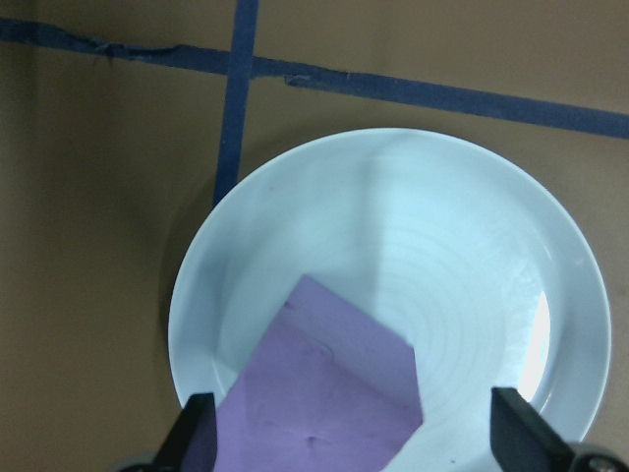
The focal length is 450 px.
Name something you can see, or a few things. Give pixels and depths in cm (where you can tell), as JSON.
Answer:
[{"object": "pale blue plate", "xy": [463, 275], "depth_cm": 21.0}, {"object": "purple block", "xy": [334, 393]}]

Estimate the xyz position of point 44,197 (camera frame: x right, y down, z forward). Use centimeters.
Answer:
(-13.2, -1.8, 21.9)

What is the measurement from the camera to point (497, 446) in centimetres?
14.0

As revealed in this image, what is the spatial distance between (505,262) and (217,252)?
0.131 metres

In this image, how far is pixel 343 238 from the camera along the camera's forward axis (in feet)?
0.683

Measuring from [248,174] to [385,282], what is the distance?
81mm

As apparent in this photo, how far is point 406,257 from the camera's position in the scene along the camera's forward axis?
21.0 cm

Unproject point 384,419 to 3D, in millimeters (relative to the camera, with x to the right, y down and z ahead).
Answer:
(23, 64, 159)

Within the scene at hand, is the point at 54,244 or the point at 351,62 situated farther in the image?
the point at 54,244

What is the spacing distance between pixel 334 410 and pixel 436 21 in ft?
0.536

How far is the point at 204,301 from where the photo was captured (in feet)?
0.693

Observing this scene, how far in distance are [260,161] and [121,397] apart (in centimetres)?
14.4

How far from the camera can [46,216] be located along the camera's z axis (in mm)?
221

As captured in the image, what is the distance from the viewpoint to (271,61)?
0.202 metres

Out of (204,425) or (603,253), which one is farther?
(603,253)

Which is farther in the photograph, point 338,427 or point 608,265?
point 608,265

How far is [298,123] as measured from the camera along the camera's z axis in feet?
0.675

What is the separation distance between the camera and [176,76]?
20.5cm
